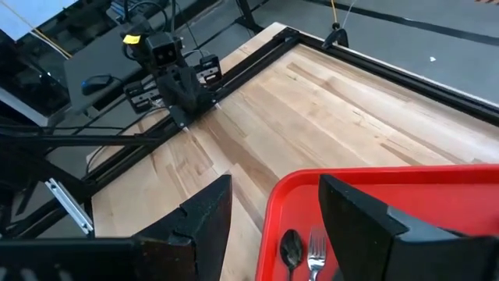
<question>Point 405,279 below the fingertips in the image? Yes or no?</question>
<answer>yes</answer>
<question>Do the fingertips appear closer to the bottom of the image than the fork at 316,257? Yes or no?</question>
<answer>no</answer>
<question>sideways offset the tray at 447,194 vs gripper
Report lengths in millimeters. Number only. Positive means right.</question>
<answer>277</answer>
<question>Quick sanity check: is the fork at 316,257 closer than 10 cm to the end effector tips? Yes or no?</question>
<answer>no</answer>
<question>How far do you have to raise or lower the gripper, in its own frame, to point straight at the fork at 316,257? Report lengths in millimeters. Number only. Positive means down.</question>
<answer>245</answer>
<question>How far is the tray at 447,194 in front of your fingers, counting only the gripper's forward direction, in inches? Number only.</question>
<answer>8.9</answer>
